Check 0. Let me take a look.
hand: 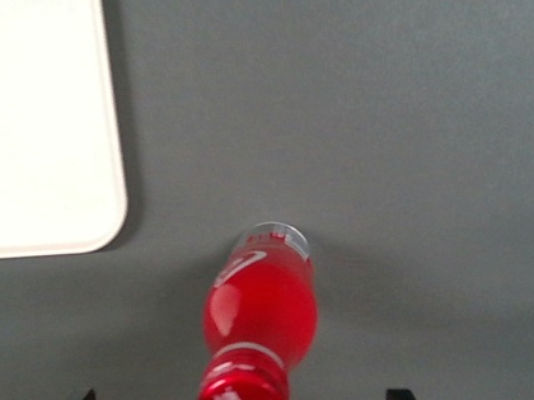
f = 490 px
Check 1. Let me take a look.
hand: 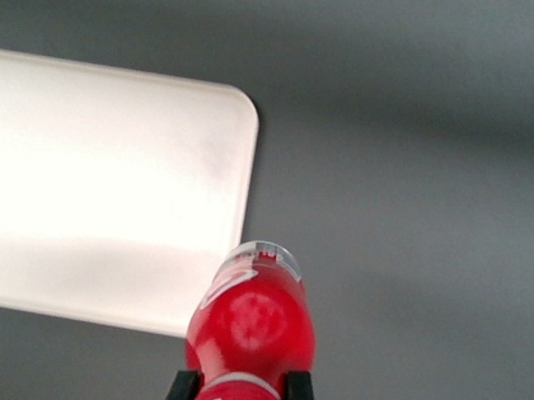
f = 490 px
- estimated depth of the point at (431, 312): 0.528 metres
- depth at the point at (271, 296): 0.174 metres
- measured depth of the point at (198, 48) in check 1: 0.514 metres
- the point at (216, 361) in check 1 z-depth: 0.152 metres
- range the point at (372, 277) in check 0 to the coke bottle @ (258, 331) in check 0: 0.166 metres
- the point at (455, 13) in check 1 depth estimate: 0.513 metres
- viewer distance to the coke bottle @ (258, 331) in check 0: 0.175 metres
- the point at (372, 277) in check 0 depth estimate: 0.324 metres
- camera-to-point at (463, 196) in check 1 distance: 0.522 metres
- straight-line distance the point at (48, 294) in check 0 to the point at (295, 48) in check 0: 0.231 metres
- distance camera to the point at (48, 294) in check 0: 0.332 metres
